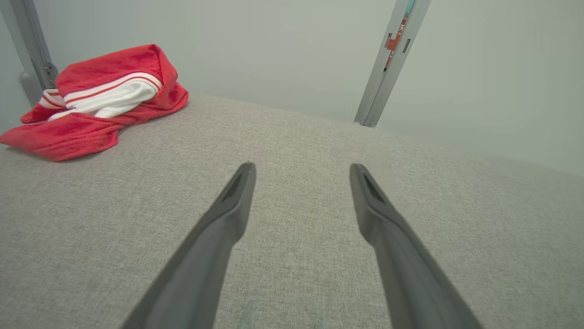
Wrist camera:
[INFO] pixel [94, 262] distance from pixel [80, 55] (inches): 32.6
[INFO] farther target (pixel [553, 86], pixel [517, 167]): pixel [553, 86]
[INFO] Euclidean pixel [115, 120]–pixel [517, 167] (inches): 25.2
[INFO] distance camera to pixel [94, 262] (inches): 6.7
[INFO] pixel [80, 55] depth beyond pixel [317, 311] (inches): 20.6
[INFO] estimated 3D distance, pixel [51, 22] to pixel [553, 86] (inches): 57.3
